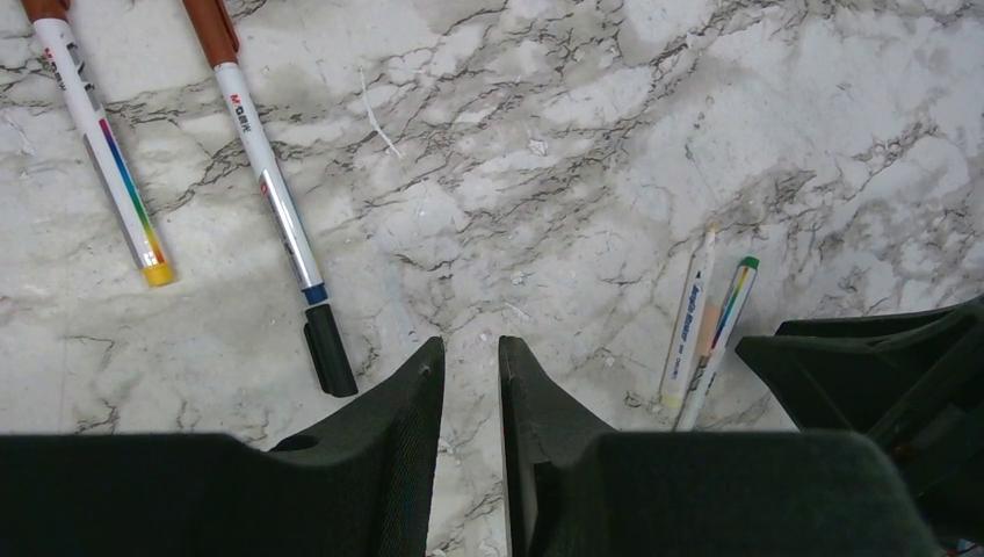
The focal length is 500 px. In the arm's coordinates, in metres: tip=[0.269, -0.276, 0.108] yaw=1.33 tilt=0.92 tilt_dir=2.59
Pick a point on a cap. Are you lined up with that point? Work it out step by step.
Cap: at (326, 347)
Where the gripper would land, going straight down: (402, 321)
Offset right in the image ~ -0.035 m
Offset up in the image ~ -0.010 m
Image right, in the arm's axes = (cos(yaw), sin(yaw)) = (cos(1.33), sin(1.33)) = (0.238, 0.971)
Image up, in the arm's axes = (-sin(yaw), cos(yaw)) = (-0.971, 0.238)
Move = offset right * image right + offset up * image up = -0.035 * (0.238, 0.971) + (-0.010) * (-0.971, 0.238) = (0.001, -0.036) m
New position = tip + move = (0.269, -0.276) + (0.001, -0.036) = (0.270, -0.312) m
Distance to move = sqrt(0.001**2 + (-0.036)**2) = 0.036 m
Lined up (within 0.02 m)? 0.036 >= 0.02, so no
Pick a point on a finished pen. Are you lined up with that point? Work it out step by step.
Finished pen: at (214, 46)
Where the gripper would land, going straight down: (402, 321)
Offset right in the image ~ -0.077 m
Offset up in the image ~ 0.112 m
Image right, in the arm's axes = (cos(yaw), sin(yaw)) = (cos(1.33), sin(1.33)) = (0.238, 0.971)
Image up, in the arm's axes = (-sin(yaw), cos(yaw)) = (-0.971, 0.238)
Move = offset right * image right + offset up * image up = -0.077 * (0.238, 0.971) + 0.112 * (-0.971, 0.238) = (-0.127, -0.048) m
New position = tip + move = (0.269, -0.276) + (-0.127, -0.048) = (0.142, -0.324) m
Distance to move = sqrt((-0.127)**2 + (-0.048)**2) = 0.136 m
Lined up (within 0.02 m)? 0.136 >= 0.02, so no
